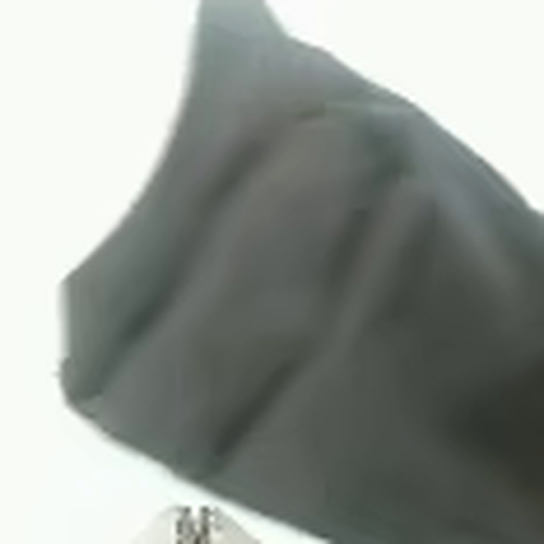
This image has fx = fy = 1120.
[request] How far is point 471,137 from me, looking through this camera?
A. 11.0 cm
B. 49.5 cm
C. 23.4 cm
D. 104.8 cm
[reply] B.
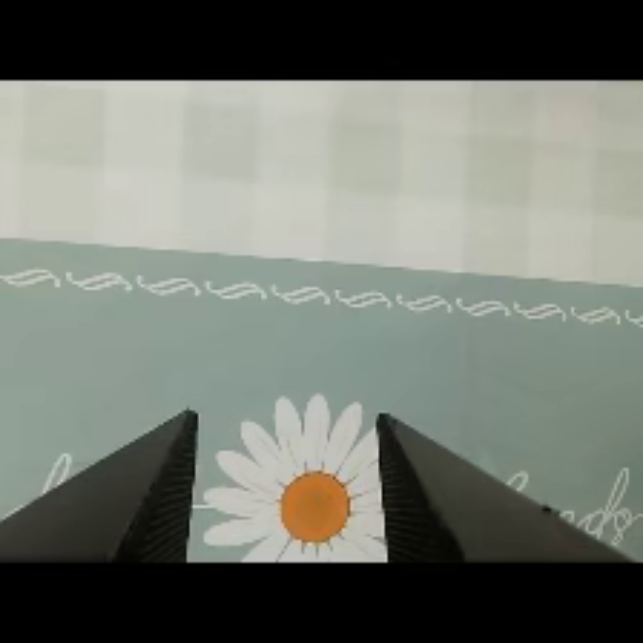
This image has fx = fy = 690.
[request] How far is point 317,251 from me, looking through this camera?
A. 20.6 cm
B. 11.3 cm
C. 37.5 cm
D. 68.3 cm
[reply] C.
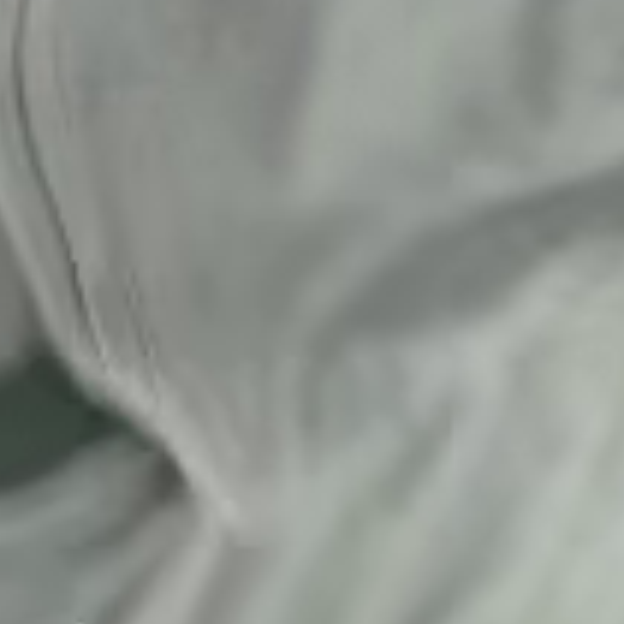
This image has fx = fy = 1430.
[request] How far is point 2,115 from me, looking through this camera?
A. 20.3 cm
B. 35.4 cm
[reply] A.
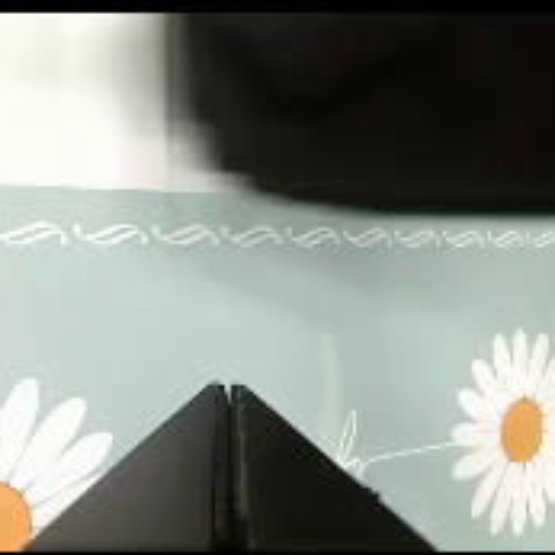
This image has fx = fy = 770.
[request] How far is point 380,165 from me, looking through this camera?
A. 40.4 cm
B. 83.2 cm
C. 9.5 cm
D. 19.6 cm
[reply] A.
